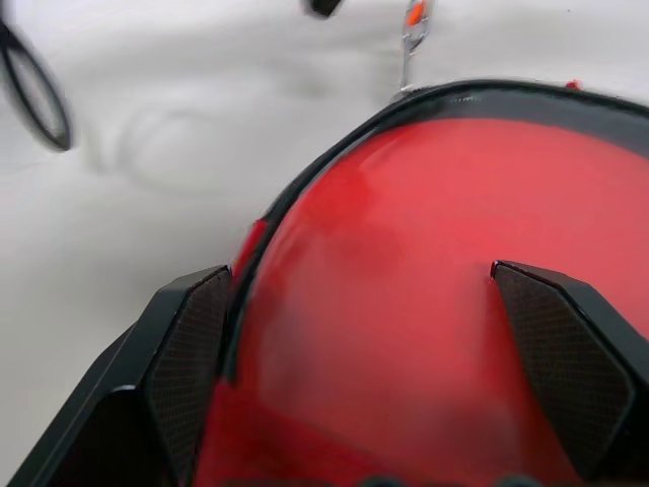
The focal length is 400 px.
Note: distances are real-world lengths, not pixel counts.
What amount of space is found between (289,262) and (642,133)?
0.126m

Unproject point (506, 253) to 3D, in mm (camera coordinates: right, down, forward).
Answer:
(50, 3, 107)

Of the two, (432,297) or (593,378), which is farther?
(432,297)

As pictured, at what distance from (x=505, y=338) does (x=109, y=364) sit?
0.276 feet

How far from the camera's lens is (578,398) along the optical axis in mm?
69

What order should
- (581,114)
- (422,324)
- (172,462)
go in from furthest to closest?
1. (581,114)
2. (422,324)
3. (172,462)

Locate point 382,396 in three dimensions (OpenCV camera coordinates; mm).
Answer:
(14, 34, 89)

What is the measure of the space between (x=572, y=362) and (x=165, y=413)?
0.070 meters

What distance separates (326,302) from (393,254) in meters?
0.023

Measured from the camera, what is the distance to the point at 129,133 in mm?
187

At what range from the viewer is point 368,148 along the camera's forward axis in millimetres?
126

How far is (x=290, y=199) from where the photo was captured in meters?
0.117

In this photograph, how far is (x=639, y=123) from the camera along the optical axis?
0.136 meters

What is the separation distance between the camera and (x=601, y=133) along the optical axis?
0.131 metres

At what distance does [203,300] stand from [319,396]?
0.033 meters

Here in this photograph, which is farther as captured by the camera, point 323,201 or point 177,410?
point 323,201

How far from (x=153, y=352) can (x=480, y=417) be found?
6.9cm

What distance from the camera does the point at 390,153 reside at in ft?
0.408

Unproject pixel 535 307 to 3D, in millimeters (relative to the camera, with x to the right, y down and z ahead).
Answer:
(45, 13, 82)

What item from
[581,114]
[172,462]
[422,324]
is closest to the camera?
[172,462]

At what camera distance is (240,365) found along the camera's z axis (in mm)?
91

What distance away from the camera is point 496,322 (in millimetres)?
97

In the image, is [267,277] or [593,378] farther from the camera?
[267,277]
